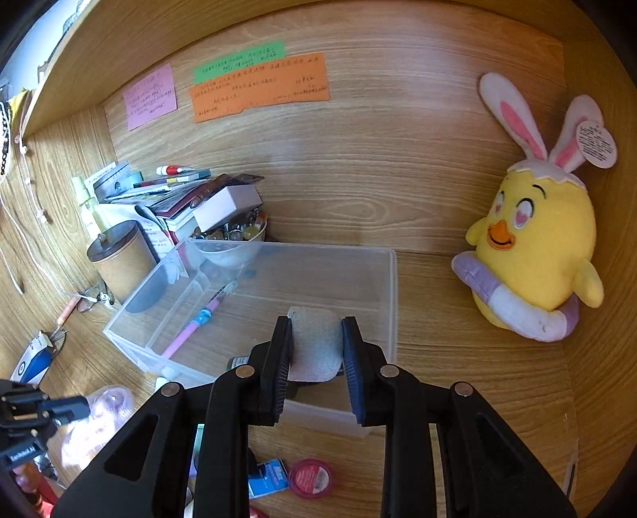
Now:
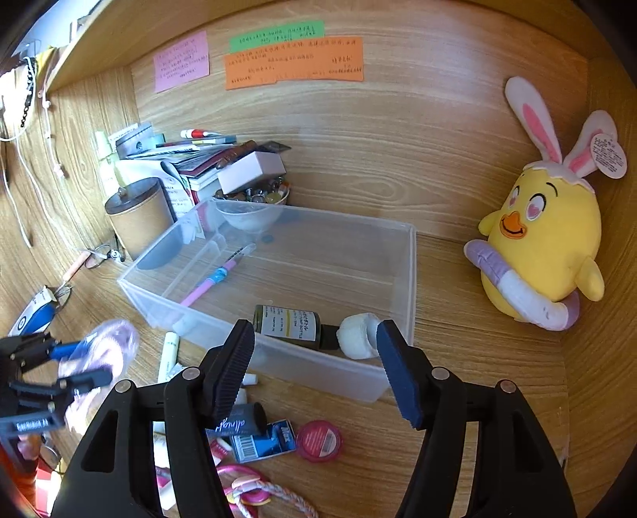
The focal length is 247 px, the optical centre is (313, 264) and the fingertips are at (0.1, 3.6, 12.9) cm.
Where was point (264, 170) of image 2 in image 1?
[238, 205]
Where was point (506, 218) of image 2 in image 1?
[492, 227]
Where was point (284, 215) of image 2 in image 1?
[263, 249]
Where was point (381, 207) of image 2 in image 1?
[362, 229]
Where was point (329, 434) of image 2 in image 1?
[320, 471]
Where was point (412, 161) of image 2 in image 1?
[389, 178]
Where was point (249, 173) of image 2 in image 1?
[224, 209]
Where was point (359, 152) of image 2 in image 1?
[334, 174]
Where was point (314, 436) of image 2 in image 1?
[306, 474]
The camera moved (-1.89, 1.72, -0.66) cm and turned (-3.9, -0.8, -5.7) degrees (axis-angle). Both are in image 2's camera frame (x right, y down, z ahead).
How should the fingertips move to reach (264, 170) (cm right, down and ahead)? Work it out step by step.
Same point in image 1: (238, 205)
Lens distortion: too large to triangulate
Estimated depth ≈ 30.1 cm
Right of the camera ≈ -6.4 cm
Down from the camera ≈ -12.3 cm
Offset = (right, down, depth) − fingertips = (-6.4, -12.3, 30.1) − (0.1, 3.6, 12.9) = (-6.5, -15.9, 17.2) cm
Would the fingertips close on that exact spot? no
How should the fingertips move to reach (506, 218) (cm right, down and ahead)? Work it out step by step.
Same point in image 1: (492, 227)
Lens distortion: too large to triangulate
Estimated depth ≈ 20.0 cm
Right of the camera ≈ 20.5 cm
Down from the camera ≈ -4.9 cm
Offset = (right, down, depth) − fingertips = (20.5, -4.9, 20.0) − (0.1, 3.6, 12.9) = (20.4, -8.5, 7.1) cm
Would the fingertips close on that exact spot? no
